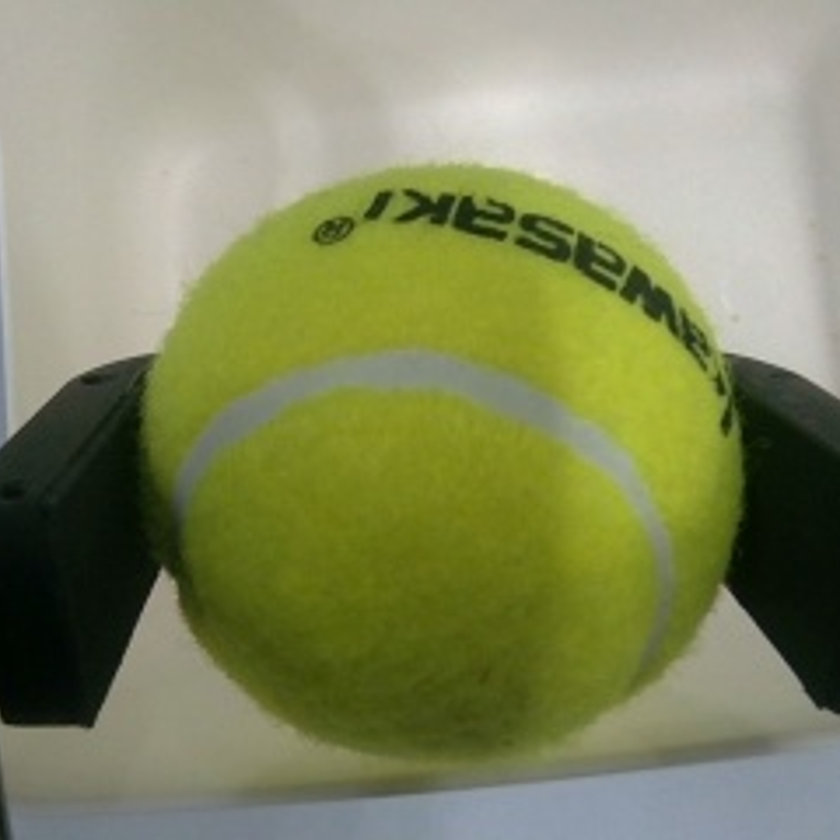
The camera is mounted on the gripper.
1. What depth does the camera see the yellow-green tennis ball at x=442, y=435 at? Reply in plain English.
Looking through the camera, the yellow-green tennis ball at x=442, y=435 is about 69 millimeters away.
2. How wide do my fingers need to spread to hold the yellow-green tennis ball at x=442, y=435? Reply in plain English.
Measured across, the yellow-green tennis ball at x=442, y=435 comes to 62 millimeters.
